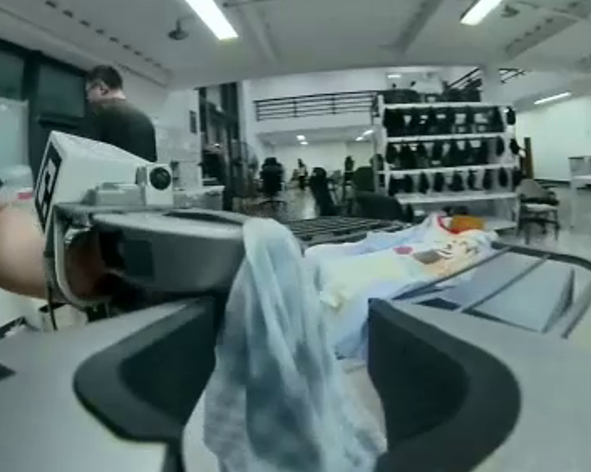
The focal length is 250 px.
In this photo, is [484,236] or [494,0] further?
[494,0]

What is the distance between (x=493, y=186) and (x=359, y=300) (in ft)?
12.04

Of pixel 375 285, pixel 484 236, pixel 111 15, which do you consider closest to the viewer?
pixel 375 285

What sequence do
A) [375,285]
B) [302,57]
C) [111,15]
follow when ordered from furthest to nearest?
1. [302,57]
2. [111,15]
3. [375,285]

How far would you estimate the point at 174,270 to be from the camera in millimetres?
106

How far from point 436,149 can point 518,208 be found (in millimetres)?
1546

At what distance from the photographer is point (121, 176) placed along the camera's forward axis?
0.15 meters

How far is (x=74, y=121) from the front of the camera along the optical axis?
228.9 cm

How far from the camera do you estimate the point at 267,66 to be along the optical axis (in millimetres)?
3260

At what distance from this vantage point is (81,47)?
1731mm

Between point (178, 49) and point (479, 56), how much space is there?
4.63 m

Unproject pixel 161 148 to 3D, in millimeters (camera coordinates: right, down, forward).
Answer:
(-1817, -1120, 2989)

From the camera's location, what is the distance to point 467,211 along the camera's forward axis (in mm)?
3504

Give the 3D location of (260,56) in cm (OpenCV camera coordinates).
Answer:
(-54.3, -272.8, 318.9)

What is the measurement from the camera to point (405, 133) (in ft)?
9.41

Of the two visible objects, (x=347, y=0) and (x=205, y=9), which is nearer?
(x=205, y=9)

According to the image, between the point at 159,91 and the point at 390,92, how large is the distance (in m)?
3.66

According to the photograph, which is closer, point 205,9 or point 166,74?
point 205,9

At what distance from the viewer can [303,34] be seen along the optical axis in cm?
261.1

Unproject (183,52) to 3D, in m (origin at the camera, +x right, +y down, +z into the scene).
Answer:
(-1.623, -2.529, 2.759)

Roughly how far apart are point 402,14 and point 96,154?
350.4 cm

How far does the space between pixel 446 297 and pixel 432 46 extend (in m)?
4.19

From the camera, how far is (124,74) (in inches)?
100.50
